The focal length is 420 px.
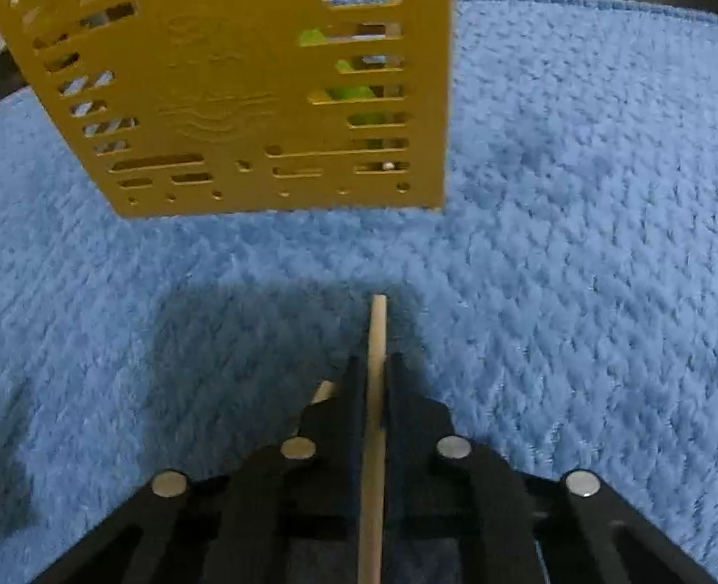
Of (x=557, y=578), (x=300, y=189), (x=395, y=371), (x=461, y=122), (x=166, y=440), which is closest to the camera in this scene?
(x=557, y=578)

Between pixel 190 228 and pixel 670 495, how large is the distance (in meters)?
0.207

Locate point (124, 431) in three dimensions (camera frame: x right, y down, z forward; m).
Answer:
(-0.083, 0.051, 0.126)

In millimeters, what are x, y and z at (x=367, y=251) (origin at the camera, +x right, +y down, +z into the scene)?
(3, -15, 151)

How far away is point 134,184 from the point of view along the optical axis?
0.509ft

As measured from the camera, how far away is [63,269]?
16.5cm

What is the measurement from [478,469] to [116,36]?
146 mm

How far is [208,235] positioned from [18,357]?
0.112 metres

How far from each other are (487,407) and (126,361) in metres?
0.128

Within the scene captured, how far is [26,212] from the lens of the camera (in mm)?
190

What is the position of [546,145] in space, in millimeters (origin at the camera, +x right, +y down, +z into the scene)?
(85, -65, 168)

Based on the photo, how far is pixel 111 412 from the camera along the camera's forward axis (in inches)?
5.10

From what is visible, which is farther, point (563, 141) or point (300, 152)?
point (563, 141)

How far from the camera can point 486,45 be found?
214mm

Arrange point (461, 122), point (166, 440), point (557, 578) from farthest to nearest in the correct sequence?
1. point (461, 122)
2. point (166, 440)
3. point (557, 578)

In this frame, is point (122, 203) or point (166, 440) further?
point (122, 203)

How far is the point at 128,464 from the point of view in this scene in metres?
0.120

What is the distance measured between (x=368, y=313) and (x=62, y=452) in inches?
5.16

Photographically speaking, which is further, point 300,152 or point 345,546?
point 300,152

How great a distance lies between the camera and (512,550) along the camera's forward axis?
4.8 centimetres

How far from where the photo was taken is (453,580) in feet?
0.314

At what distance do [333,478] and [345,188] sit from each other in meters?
0.109

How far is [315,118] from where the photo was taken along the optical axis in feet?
0.406
